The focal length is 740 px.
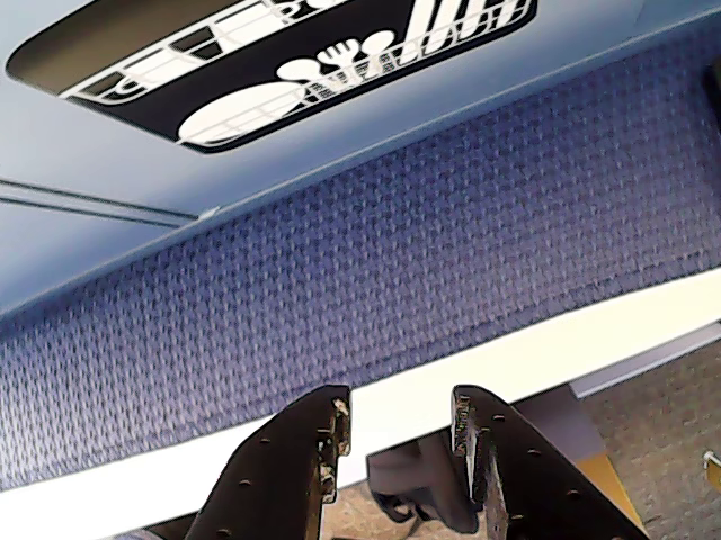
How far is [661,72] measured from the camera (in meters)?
0.257

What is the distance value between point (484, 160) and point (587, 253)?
1.99 inches

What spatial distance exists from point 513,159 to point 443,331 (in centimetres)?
6.9

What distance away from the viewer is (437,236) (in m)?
0.275

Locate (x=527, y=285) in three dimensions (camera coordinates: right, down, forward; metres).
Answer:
(0.052, 0.007, 0.270)

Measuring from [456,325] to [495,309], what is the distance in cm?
1.5

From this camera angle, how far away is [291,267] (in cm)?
28.7

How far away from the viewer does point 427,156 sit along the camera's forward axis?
27.4 centimetres

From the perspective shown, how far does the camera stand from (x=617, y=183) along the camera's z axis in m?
0.262

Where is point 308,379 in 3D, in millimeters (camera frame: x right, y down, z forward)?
(-30, 44, 288)

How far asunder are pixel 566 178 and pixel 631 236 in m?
0.032

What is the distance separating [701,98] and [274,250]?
0.168m

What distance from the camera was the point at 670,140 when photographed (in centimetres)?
25.7

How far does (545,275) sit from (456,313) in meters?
0.036

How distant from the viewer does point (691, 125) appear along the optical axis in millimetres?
256

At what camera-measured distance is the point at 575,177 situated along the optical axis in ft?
0.866

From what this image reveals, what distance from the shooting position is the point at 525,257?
0.269 meters

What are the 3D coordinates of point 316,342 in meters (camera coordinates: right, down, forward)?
(-0.027, 0.030, 0.287)
